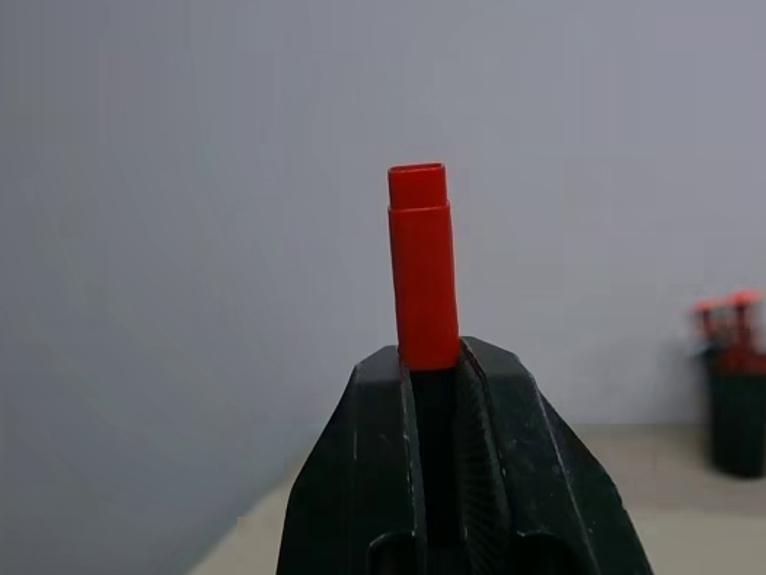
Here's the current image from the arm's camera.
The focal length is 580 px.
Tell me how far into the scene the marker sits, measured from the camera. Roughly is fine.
Approximately 3 inches
